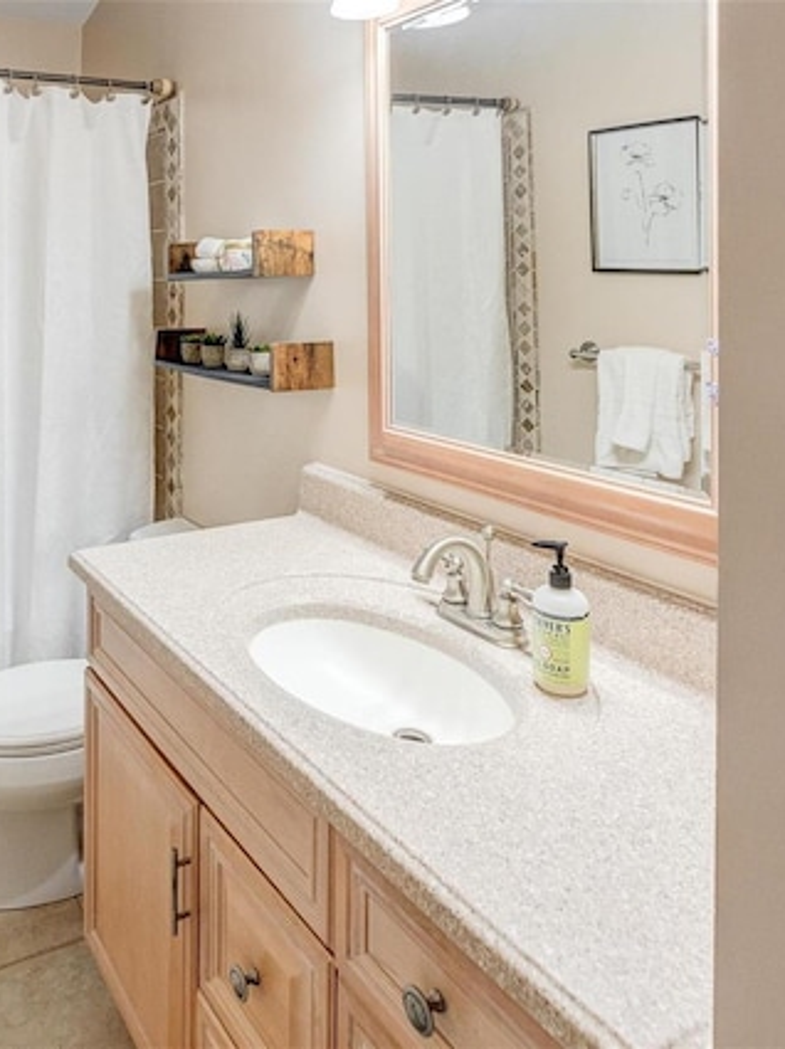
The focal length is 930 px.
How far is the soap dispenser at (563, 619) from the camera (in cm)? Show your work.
Opposite edges: (559, 540), (559, 698)
True span ≈ 18.6 cm
Span in the image = 698 - 540 = 158 px
Distance = focal length · true span / span in the image = 930 · 18.6 / 158 = 109.5 cm
